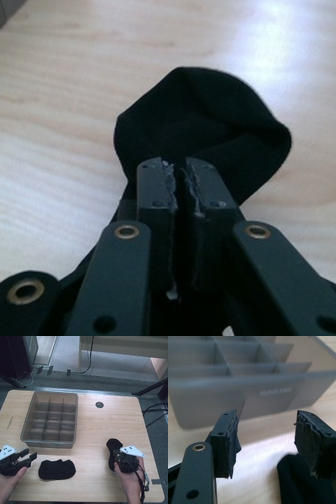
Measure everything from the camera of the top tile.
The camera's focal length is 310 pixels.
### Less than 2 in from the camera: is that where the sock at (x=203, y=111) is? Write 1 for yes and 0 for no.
0

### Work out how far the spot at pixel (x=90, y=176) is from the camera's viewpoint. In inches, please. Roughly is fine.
7 in

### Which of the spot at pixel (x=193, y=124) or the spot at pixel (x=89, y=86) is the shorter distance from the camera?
the spot at pixel (x=193, y=124)

